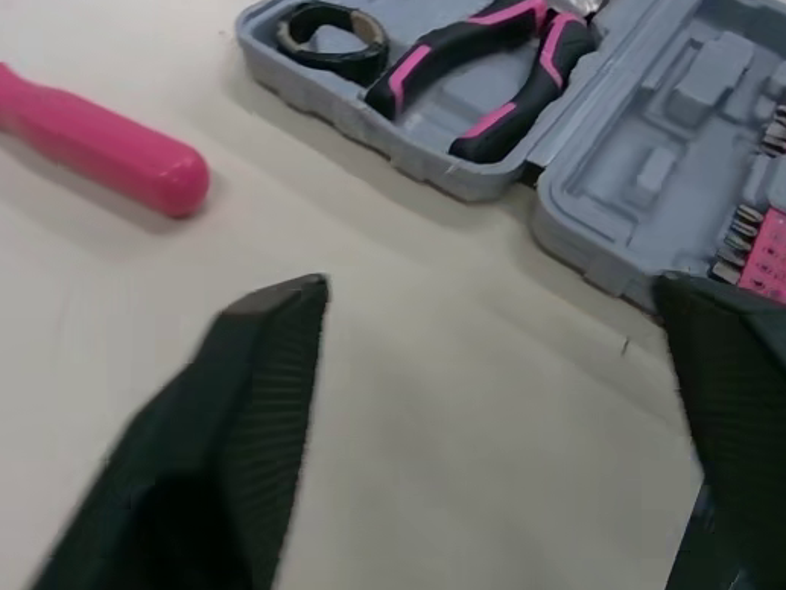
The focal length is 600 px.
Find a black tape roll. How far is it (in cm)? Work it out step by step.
Pixel: (303, 20)
Endpoints: (280, 19), (386, 57)
Size in the image = √((386 − 280)² + (57 − 19)²) = 113 px
True size ≈ 4.2 cm
Depth = focal length × true size ÷ size in the image = 600 × 4.2 ÷ 113 = 22.3 cm
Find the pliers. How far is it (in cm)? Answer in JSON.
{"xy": [557, 14], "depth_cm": 25.5}
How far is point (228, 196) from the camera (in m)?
0.20
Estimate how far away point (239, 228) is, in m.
0.20
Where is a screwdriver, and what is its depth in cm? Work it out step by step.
Pixel: (137, 161)
Endpoints: (68, 167), (97, 105)
Size in the image = √((97 − 68)² + (167 − 105)²) = 68 px
True size ≈ 2.1 cm
Depth = focal length × true size ÷ size in the image = 600 × 2.1 ÷ 68 = 18.5 cm
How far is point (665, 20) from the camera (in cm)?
26.8
